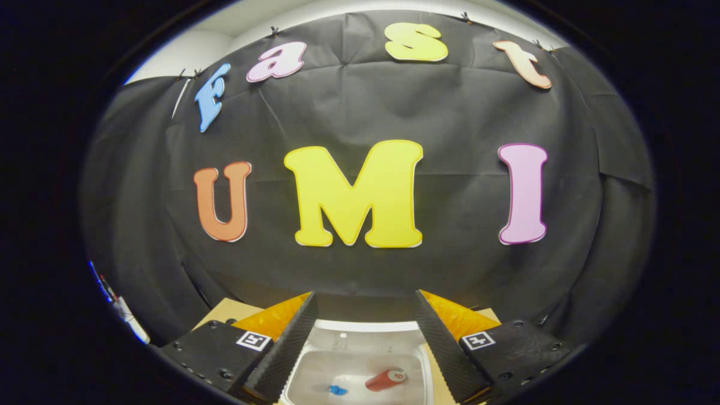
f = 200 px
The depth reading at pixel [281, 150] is 48.4 cm.
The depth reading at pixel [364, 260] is 48.6 cm.
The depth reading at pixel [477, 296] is 46.3 cm.
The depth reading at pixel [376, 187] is 45.6 cm.
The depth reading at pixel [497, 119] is 36.5 cm.
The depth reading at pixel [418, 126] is 42.5 cm.
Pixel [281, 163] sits 48.8 cm from the camera.
